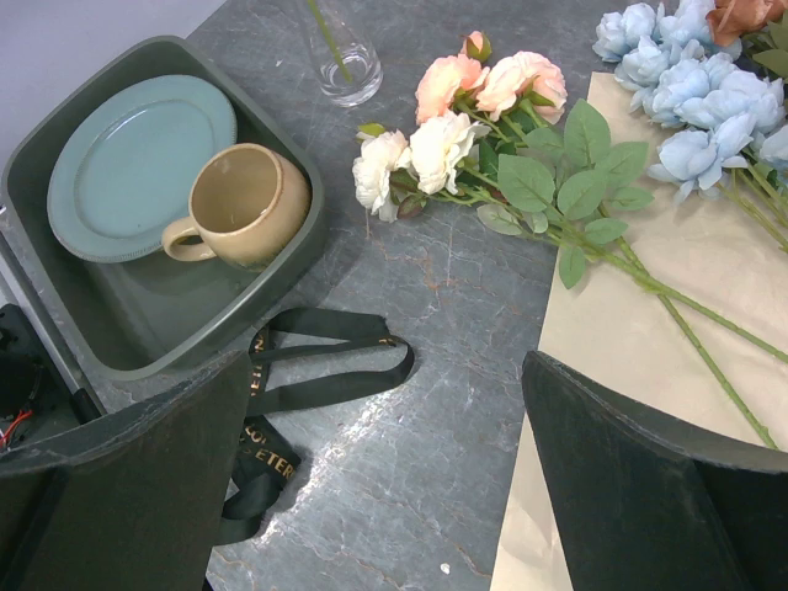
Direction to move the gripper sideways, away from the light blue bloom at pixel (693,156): left.
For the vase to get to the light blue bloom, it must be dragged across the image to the right.
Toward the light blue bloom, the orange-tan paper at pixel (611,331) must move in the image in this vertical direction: up.
